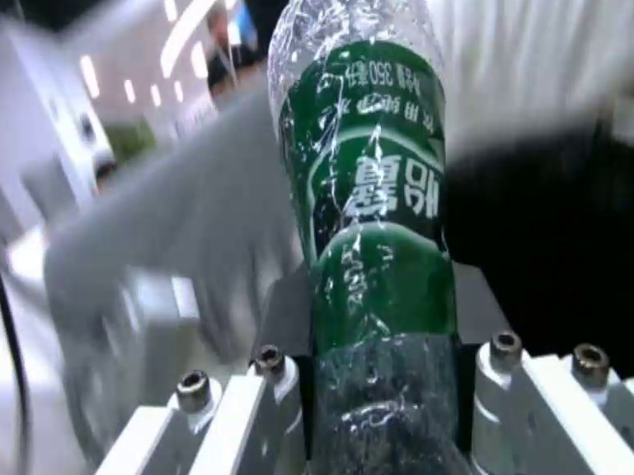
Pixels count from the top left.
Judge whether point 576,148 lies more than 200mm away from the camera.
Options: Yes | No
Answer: Yes
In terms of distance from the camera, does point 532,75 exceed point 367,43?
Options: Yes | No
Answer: Yes
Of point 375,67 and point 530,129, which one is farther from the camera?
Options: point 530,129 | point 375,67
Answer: point 530,129
